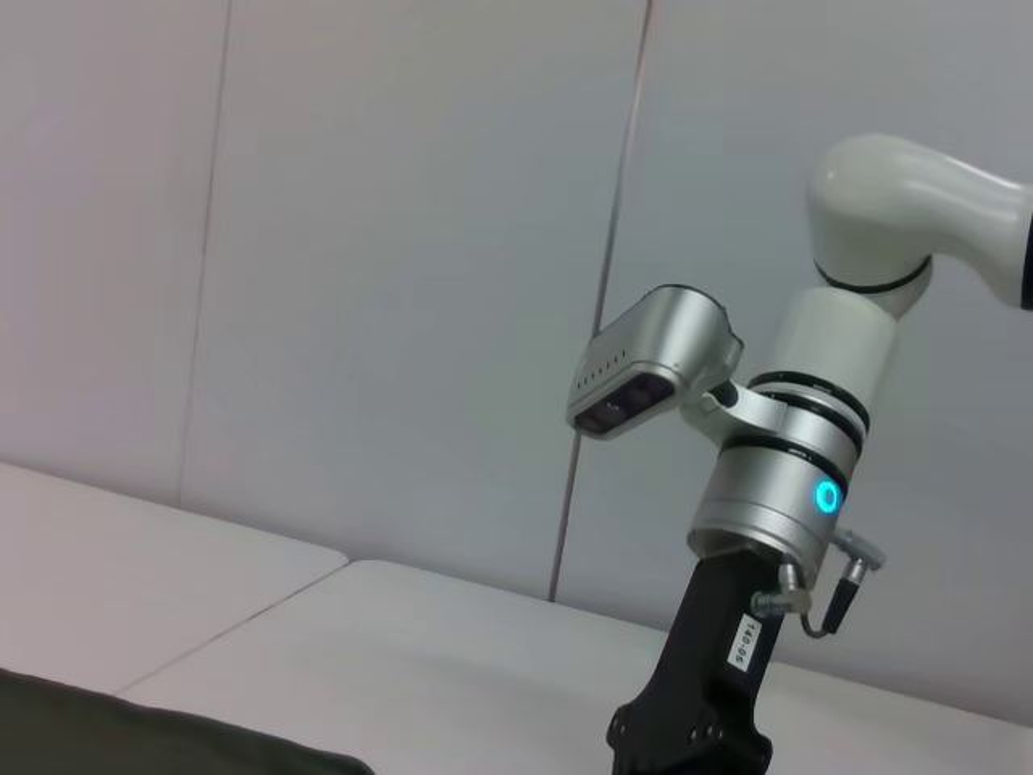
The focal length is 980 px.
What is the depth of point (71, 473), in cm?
100.1
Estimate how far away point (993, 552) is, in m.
0.768
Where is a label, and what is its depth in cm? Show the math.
Location: (740, 654)
Opposite edges: (736, 668), (753, 619)
Span in pixels = √((753 − 736)² + (668 − 619)²) = 52 px
Actual span ≈ 2.4 cm
Distance from the camera = focal length × actual span ÷ span in pixels = 980 × 2.4 ÷ 52 = 45.2 cm
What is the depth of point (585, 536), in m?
0.855
